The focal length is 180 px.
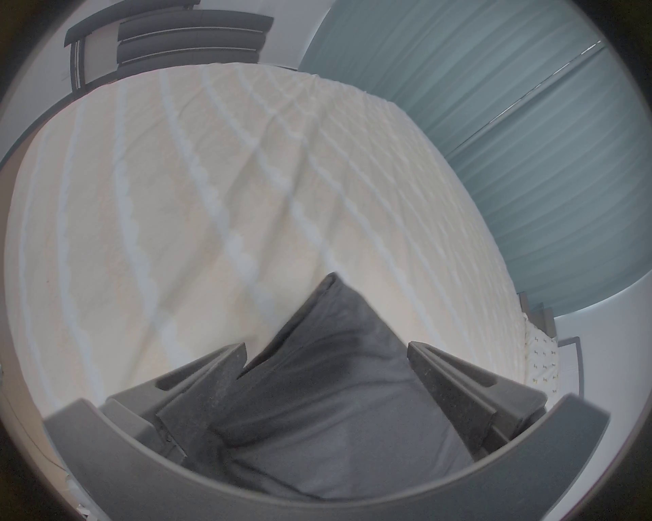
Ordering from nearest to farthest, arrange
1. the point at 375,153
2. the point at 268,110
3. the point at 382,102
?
the point at 268,110 → the point at 375,153 → the point at 382,102

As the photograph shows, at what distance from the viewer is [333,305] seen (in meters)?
0.153

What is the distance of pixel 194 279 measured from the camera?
0.376ft

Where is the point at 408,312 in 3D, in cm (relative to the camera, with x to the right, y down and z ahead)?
(10.7, 6.7, 20.9)

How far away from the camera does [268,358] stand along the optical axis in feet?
0.391

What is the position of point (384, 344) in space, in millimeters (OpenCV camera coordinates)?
(61, 87, 167)

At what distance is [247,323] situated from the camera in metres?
0.124

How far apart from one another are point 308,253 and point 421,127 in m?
1.432

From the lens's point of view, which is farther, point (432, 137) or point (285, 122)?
point (432, 137)

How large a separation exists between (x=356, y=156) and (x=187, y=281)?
30.9 centimetres

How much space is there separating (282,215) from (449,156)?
4.538 ft

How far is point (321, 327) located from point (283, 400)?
65mm

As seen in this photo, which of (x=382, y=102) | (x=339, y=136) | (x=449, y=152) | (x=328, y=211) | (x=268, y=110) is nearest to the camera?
(x=328, y=211)

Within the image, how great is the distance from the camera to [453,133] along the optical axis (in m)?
0.858

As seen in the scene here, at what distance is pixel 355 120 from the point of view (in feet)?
1.182

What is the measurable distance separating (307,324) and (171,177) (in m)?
0.189

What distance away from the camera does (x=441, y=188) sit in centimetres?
48.2

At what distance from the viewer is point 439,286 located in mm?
268

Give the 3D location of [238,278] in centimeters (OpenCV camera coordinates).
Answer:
(-6.8, 1.4, 13.1)

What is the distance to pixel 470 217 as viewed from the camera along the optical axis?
22.28 inches

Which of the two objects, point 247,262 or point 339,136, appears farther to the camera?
point 339,136

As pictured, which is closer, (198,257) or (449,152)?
(198,257)

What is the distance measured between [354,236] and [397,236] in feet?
0.283
